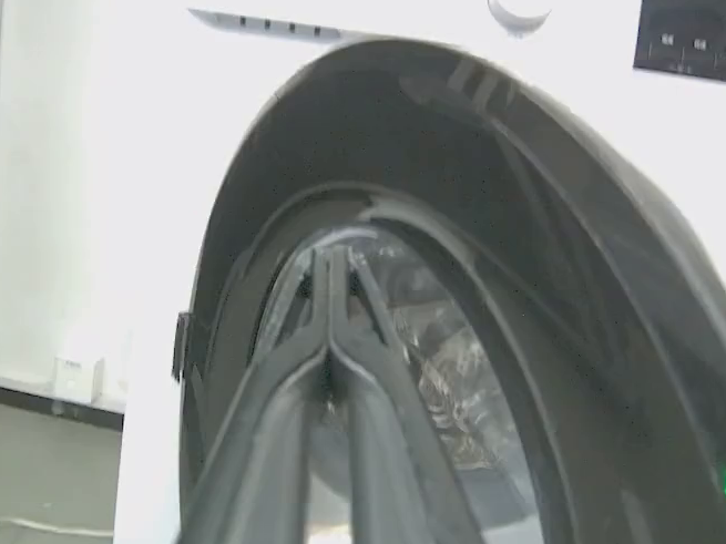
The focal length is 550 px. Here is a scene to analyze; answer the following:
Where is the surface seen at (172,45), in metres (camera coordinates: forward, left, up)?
(0.464, 0.170, 0.201)

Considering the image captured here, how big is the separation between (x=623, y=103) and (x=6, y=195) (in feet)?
3.837

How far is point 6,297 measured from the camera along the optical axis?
115.0 cm

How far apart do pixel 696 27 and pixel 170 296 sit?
0.508 metres

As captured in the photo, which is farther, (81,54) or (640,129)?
(81,54)

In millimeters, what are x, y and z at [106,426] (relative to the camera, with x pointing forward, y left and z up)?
(1180, 556, -334)

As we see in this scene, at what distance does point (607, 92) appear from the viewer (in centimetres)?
44.7

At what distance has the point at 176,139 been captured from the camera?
478mm

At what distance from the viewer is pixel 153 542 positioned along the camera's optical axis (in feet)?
1.827

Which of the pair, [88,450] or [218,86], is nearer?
[218,86]

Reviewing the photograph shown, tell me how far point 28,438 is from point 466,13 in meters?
1.151

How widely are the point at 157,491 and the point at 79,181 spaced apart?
77.2 centimetres

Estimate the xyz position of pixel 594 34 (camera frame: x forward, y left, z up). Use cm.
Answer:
(44.3, -19.3, 19.8)

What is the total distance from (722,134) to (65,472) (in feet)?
3.728

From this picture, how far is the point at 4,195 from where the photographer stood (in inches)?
43.36

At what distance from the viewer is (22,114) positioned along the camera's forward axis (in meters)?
1.063

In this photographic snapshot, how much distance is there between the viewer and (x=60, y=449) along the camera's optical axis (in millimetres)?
1086

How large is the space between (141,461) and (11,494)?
598mm

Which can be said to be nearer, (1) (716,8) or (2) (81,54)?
(1) (716,8)

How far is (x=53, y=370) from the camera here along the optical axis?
117.4 centimetres

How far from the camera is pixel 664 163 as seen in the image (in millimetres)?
447
